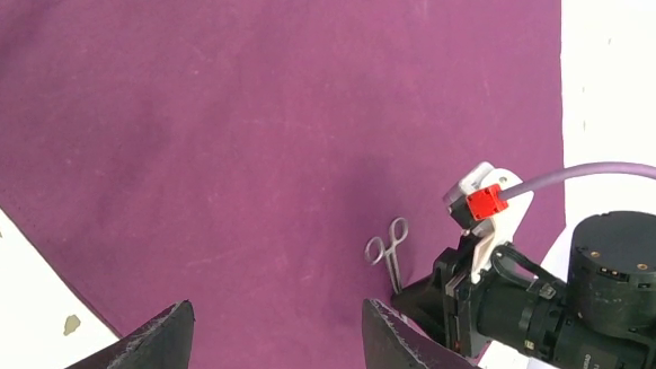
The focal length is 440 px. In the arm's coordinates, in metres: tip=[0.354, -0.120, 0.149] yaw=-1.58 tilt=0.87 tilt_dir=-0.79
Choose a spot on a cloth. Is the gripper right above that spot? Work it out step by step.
Cloth: pixel (201, 129)
Going straight down, the gripper lands at: (131, 224)
Error right in the image ≈ 0.046 m
Error up in the image ≈ 0.050 m
Image right, in the arm's axes = (cos(yaw), sin(yaw)) = (cos(-1.58), sin(-1.58)) = (-0.009, -1.000)
Image up, in the arm's axes = (-sin(yaw), cos(yaw)) = (1.000, -0.009)
Move = error right × image right + error up × image up = 0.046 × (-0.009, -1.000) + 0.050 × (1.000, -0.009) = (0.050, -0.046) m
New position = tip + move = (0.354, -0.120) + (0.050, -0.046) = (0.404, -0.166) m
Length of the move = √(0.050² + (-0.046)²) = 0.068 m
Lined up (within 0.02 m)? 0.068 ≥ 0.02, so no
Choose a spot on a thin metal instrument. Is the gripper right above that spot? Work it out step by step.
Thin metal instrument: pixel (377, 244)
Going straight down, the gripper lands at: (131, 224)
Error right in the image ≈ 0.220 m
Error up in the image ≈ -0.055 m
Image right, in the arm's axes = (cos(yaw), sin(yaw)) = (cos(-1.58), sin(-1.58)) = (-0.009, -1.000)
Image up, in the arm's axes = (-sin(yaw), cos(yaw)) = (1.000, -0.009)
Move = error right × image right + error up × image up = 0.220 × (-0.009, -1.000) + (-0.055) × (1.000, -0.009) = (-0.057, -0.220) m
New position = tip + move = (0.354, -0.120) + (-0.057, -0.220) = (0.297, -0.340) m
Length of the move = √((-0.057)² + (-0.220)²) = 0.227 m
Lined up (within 0.02 m)? 0.227 ≥ 0.02, so no
